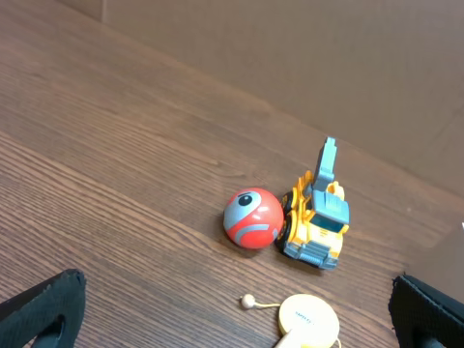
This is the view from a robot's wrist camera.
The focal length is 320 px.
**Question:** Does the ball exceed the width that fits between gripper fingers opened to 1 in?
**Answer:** yes

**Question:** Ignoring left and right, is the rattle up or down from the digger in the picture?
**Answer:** down

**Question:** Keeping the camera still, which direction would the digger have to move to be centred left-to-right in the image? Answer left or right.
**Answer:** left

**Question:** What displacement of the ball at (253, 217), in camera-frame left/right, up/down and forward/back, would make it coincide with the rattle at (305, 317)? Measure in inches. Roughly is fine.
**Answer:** right: 2 / down: 3 / back: 1

